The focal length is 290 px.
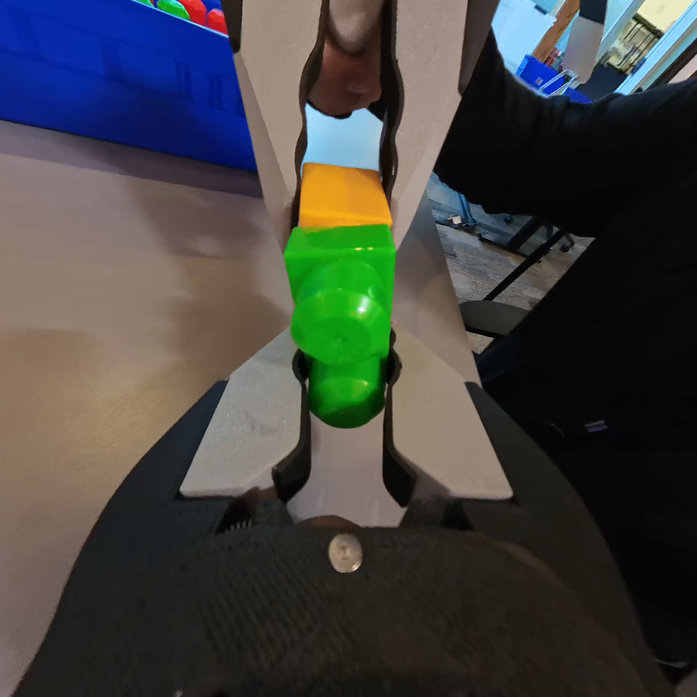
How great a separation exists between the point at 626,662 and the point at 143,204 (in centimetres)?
32.7

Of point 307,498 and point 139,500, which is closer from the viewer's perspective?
point 139,500

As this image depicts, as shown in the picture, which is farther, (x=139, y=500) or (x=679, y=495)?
(x=679, y=495)

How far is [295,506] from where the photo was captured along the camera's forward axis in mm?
160

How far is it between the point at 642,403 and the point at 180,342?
1.136 ft

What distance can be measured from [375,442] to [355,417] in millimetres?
109

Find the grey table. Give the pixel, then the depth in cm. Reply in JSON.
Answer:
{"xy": [113, 301], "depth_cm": 18.6}

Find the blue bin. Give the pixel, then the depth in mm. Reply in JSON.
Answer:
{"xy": [113, 75], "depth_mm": 222}

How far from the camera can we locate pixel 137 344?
17.8cm

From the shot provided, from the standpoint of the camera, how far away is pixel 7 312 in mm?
162

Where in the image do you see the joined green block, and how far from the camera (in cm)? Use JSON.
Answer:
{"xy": [339, 294], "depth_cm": 7.5}

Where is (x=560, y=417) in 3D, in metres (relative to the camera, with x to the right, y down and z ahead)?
(0.203, 0.066, 0.280)

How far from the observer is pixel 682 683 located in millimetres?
296

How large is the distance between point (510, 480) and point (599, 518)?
0.276 m

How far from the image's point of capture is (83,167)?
23.6 cm

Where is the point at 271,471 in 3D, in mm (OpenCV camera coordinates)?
(-18, 28, 67)

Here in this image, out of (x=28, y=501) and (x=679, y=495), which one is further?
(x=679, y=495)

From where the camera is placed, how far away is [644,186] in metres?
0.280

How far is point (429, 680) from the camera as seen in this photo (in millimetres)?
38

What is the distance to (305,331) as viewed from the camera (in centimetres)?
7.9
